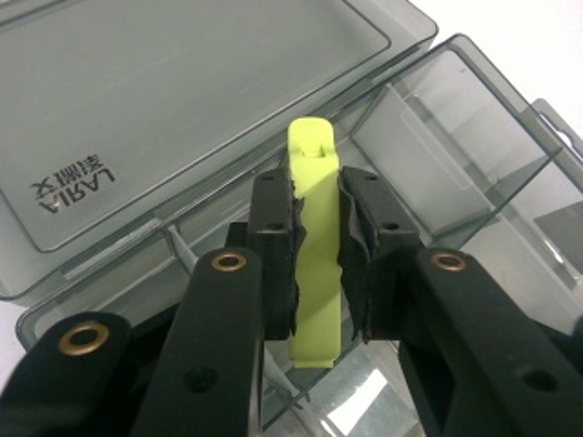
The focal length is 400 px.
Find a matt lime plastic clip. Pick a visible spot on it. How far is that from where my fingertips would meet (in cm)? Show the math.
Where the fingertips would meet: at (305, 201), depth ≈ 10.8 cm
Matt lime plastic clip: at (316, 343), depth ≈ 9.4 cm
Forward = object depth - fingertip depth = 9.4 - 10.8 = -1.4 cm
Right of the fingertips ≈ 0.2 cm
Down from the fingertips ≈ 3.4 cm
Straight-line distance = √(forward² + right² + down²) = √((-1.4)² + 0.2² + 3.4²) = 3.7 cm
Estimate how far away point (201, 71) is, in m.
0.18
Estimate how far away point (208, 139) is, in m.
0.17
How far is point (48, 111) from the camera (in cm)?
16.0
